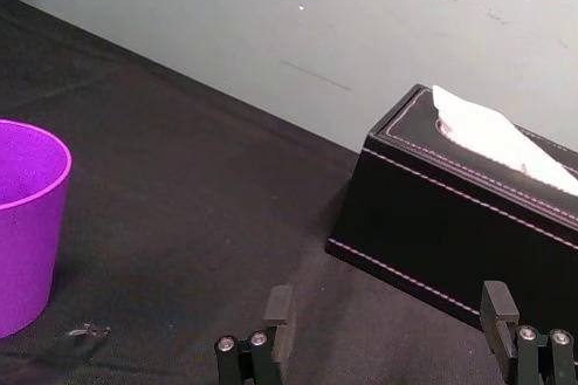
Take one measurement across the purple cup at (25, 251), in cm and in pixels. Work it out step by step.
Real size ≈ 9.0 cm
Edge pixels: (25, 124), (25, 325)
Size in pixels = 325 − 124 = 201 px
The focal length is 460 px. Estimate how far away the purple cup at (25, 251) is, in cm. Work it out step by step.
Depth = focal length × real size ÷ size in pixels = 460 × 9.0 ÷ 201 = 20.6 cm
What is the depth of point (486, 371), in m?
0.269
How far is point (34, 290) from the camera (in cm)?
20.0
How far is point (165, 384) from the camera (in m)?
0.207
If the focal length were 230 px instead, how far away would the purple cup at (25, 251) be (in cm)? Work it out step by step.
Depth = focal length × real size ÷ size in pixels = 230 × 9.0 ÷ 201 = 10.3 cm
